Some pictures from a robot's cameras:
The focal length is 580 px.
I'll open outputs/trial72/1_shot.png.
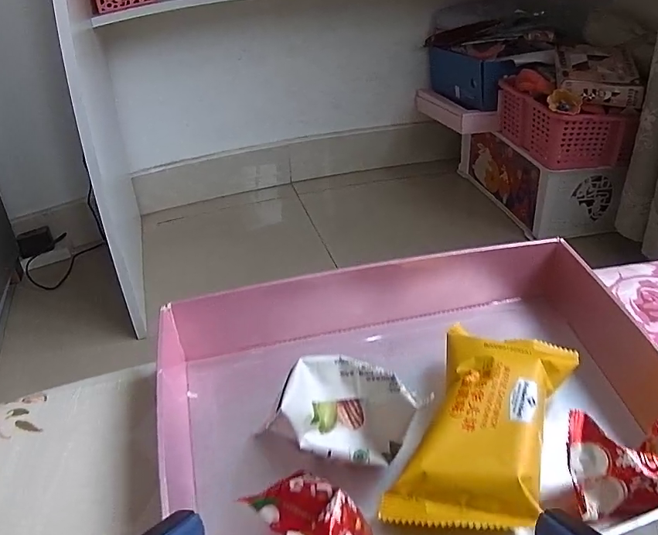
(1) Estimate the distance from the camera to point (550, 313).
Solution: approximately 0.358 m
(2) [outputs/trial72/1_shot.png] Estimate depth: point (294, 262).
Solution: approximately 1.005 m
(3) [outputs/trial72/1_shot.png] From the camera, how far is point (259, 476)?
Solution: approximately 0.270 m
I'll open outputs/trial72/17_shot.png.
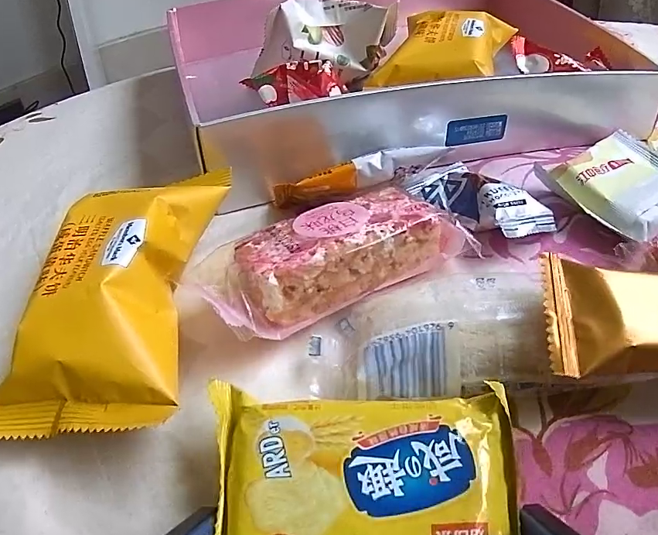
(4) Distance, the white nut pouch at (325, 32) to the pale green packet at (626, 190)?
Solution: approximately 0.183 m
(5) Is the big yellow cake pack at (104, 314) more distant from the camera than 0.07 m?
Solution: yes
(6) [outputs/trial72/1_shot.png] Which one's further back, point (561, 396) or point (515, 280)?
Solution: point (515, 280)
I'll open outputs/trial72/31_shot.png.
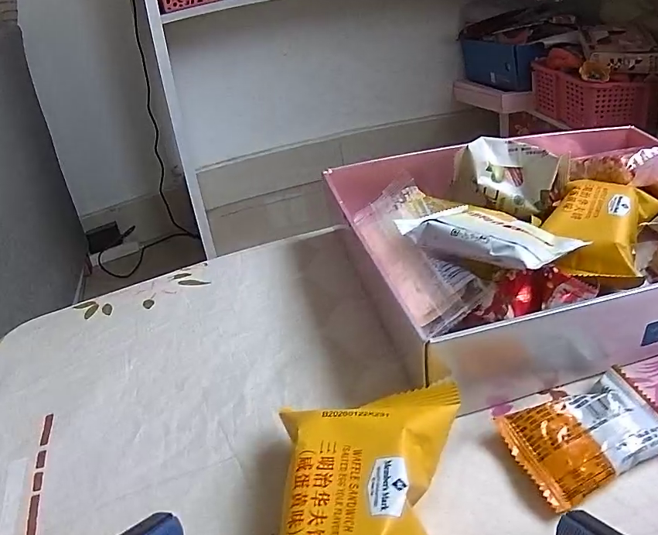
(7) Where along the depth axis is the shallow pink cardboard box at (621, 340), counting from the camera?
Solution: approximately 0.238 m
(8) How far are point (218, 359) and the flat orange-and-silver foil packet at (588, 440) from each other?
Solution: approximately 0.186 m
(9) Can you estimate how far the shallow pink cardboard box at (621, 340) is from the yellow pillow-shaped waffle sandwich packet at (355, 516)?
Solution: approximately 0.154 m
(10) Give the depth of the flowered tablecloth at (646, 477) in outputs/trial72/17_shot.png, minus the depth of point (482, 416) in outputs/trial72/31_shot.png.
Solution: -0.087 m
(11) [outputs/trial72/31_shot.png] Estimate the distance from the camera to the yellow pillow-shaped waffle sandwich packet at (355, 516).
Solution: approximately 0.163 m
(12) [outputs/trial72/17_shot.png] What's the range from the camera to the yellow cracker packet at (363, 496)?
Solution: approximately 0.136 m
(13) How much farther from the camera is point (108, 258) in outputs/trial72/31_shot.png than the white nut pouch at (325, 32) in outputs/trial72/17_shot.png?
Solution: 0.792 m
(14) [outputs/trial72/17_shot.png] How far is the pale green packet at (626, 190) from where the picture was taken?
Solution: approximately 0.235 m
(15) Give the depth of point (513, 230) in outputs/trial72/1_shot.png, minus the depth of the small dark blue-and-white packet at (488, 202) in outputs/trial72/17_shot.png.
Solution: 0.845 m
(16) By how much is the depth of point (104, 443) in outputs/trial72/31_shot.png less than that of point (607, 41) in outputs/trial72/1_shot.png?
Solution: 0.668 m
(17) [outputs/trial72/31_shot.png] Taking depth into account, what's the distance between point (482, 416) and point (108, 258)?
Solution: approximately 1.006 m
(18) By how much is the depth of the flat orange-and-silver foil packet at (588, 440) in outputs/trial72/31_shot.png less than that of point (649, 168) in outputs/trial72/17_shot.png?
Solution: 0.054 m
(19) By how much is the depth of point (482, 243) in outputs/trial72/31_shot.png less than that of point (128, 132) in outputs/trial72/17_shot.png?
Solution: 0.054 m
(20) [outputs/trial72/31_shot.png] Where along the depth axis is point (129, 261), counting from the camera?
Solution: approximately 1.090 m
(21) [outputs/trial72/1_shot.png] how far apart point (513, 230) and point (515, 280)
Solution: approximately 0.750 m
